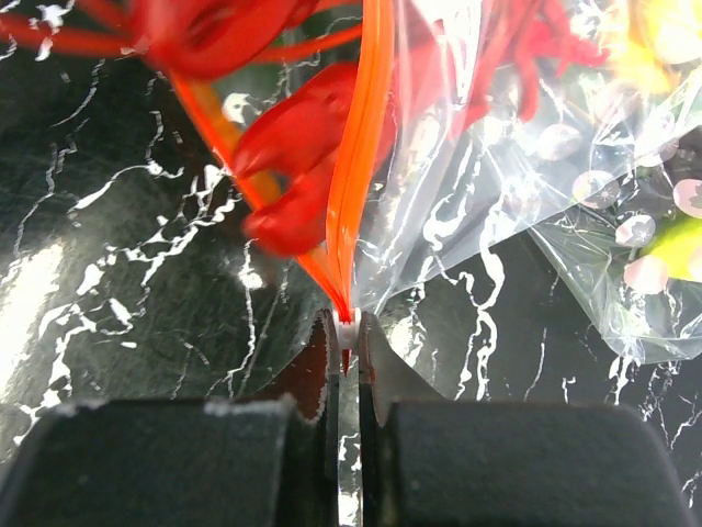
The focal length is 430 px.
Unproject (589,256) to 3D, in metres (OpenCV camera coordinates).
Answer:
(0.156, -0.008, 0.284)

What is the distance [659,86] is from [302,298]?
0.761 ft

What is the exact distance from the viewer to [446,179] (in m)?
0.26

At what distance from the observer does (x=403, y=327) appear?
0.25 meters

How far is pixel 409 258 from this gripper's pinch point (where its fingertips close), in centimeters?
11.5

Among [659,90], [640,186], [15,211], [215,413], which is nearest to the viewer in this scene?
[215,413]

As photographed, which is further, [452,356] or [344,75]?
[452,356]

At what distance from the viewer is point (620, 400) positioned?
0.31 meters

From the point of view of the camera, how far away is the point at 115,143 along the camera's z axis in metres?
0.20

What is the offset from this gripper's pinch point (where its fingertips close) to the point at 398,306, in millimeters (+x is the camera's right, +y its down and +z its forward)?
(27, 3, 104)

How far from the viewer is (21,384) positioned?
19.2cm

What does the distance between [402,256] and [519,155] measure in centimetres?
9.4

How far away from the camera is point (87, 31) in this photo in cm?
19.9

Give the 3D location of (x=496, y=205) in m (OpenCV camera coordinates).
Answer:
(0.089, -0.039, 0.271)

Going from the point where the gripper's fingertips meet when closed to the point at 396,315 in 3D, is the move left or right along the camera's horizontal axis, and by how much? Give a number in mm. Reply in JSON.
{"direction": "right", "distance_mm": 26}

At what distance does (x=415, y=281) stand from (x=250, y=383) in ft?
0.36

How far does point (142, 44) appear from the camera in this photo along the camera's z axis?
0.09 meters

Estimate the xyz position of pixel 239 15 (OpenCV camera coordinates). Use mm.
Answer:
(-27, -58, 98)

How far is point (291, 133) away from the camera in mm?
122

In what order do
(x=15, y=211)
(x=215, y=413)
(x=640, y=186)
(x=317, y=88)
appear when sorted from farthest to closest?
(x=640, y=186), (x=15, y=211), (x=317, y=88), (x=215, y=413)

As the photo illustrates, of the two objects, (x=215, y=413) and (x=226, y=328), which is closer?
(x=215, y=413)

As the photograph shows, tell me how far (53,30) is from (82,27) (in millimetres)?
12

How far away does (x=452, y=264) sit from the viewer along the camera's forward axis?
264 millimetres

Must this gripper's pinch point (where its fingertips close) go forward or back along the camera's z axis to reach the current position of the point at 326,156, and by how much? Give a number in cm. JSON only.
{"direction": "back", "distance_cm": 2.3}

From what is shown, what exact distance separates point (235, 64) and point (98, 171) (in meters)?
0.14

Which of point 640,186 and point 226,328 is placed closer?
point 226,328
